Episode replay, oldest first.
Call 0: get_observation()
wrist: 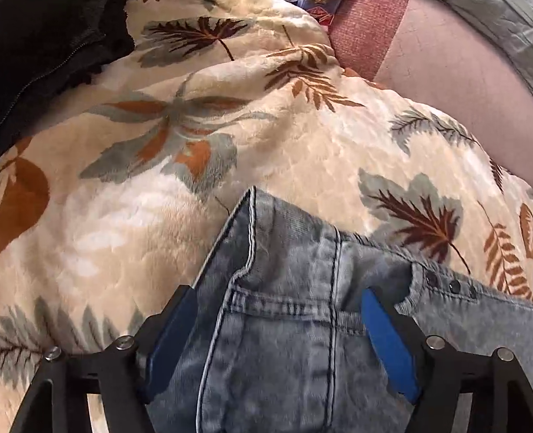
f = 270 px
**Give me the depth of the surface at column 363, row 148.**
10.2 inches

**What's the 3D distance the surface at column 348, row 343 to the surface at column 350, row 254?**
2.5 inches

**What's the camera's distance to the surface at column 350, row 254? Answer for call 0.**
6.9 inches

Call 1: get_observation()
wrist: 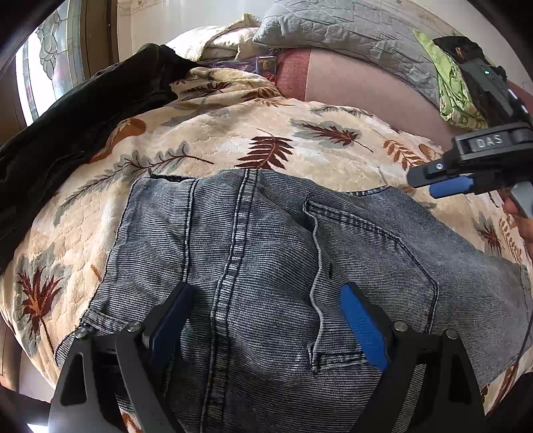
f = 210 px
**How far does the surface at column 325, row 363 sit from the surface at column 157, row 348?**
3.1 inches

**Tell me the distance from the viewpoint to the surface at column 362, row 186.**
9.3 inches

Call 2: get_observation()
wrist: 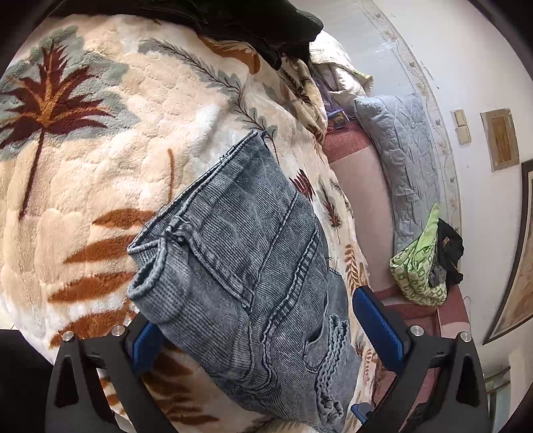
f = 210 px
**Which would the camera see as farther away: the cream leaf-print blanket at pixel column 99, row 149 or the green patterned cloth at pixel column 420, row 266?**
The green patterned cloth

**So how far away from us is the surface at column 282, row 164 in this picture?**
11.1 inches

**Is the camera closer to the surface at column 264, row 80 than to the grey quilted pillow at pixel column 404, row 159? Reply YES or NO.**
YES

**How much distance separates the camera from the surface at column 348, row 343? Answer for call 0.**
5.4 inches

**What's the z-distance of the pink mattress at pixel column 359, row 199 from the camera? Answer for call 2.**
26.6 inches

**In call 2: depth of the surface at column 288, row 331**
5.1 inches

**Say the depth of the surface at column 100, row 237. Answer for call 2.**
3.0 inches

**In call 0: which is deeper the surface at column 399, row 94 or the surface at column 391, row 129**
The surface at column 399, row 94

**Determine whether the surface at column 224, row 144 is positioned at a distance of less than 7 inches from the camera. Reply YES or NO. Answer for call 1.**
NO

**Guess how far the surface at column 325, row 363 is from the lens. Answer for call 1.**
3.4 inches

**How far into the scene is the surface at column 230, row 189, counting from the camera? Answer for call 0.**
7.3 inches

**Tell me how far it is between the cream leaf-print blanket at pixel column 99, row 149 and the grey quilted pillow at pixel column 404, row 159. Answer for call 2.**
30.0 inches

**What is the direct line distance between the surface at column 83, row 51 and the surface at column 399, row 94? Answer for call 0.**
17.5 inches

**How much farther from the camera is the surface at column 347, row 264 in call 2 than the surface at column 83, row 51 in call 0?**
11.0 inches

